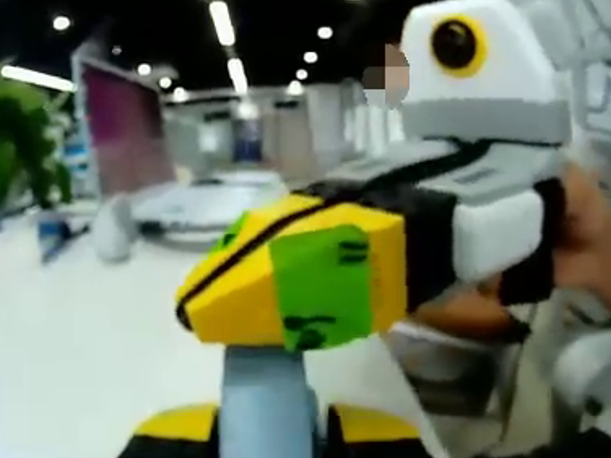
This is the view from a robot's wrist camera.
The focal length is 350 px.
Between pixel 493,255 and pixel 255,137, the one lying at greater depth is pixel 255,137.
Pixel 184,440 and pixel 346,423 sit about 0.047 m from each other.
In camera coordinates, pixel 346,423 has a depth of 0.090 m.
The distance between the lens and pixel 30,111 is 0.325 m.
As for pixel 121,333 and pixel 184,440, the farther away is pixel 121,333.
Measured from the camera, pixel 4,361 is 0.132 m away.
